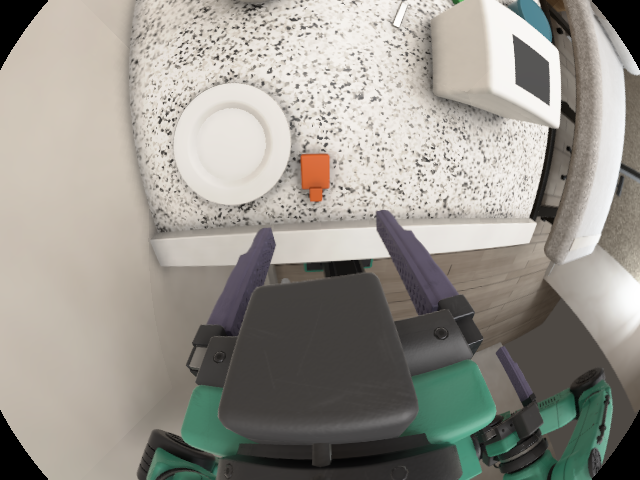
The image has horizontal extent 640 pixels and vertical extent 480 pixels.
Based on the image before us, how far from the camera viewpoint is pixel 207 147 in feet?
0.882

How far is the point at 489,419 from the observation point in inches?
1.04

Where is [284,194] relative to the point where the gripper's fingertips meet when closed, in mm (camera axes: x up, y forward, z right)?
(60, 154, -57)

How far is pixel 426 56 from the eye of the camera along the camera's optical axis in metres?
0.217

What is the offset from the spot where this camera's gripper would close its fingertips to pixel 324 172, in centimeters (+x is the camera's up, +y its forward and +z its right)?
(8.4, 12.3, 0.3)

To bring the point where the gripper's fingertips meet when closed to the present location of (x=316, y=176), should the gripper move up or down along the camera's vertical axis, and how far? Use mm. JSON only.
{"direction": "up", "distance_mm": 79}

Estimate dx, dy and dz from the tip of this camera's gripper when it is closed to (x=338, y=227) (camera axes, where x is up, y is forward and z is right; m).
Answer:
(0.010, 0.161, 0.025)

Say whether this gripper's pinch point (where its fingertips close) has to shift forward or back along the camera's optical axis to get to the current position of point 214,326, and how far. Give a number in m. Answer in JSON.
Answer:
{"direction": "back", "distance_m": 0.090}

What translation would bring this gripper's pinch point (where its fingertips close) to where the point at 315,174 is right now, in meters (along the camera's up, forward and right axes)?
(0.081, 0.124, -0.010)

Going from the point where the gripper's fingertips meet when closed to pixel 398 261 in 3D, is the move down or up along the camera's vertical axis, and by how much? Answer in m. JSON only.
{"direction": "down", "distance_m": 0.021}

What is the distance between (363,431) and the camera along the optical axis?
0.071 ft

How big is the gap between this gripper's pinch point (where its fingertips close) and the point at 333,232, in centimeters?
16.0

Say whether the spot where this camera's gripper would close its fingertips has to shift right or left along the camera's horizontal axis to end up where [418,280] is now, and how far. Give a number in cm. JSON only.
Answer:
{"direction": "right", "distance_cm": 4.0}

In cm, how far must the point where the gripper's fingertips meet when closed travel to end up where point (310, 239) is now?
16.4

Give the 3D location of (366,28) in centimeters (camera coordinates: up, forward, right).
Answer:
(29.5, 19.7, 6.5)

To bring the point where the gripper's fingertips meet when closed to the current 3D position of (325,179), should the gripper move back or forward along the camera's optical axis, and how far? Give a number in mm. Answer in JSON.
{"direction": "forward", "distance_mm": 129}

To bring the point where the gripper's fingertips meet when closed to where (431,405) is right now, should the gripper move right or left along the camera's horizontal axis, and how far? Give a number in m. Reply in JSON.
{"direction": "right", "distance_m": 0.022}

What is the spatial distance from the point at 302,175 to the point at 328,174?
0.036 meters

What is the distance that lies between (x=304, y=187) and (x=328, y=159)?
5.2 cm

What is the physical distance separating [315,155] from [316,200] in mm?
63
